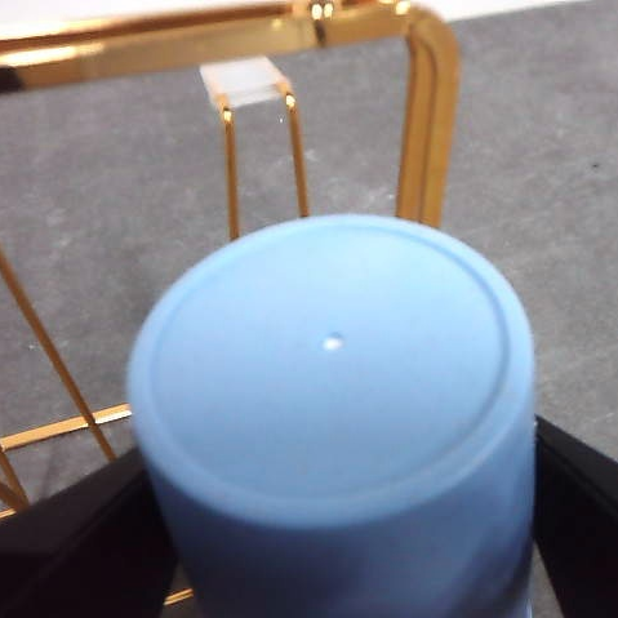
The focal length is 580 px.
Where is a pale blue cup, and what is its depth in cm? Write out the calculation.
Pixel: (332, 374)
Endpoints: (133, 417), (533, 417)
Size in pixels = 533 − 133 = 400 px
True size ≈ 5.4 cm
Depth = focal length × true size ÷ size in pixels = 580 × 5.4 ÷ 400 = 7.8 cm
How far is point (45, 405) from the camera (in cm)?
25.9
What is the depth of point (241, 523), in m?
0.071
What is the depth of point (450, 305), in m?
0.087
